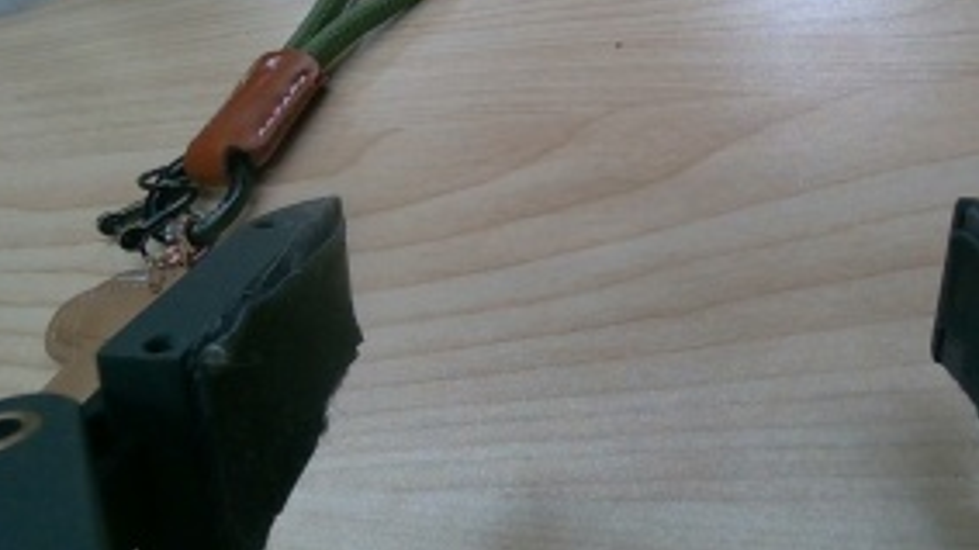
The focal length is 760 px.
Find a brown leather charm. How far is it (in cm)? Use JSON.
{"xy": [271, 98], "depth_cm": 18.4}
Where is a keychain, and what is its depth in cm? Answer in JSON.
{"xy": [171, 226], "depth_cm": 16.8}
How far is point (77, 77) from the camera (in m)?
0.235
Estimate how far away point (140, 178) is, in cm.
18.4
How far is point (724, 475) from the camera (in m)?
0.114
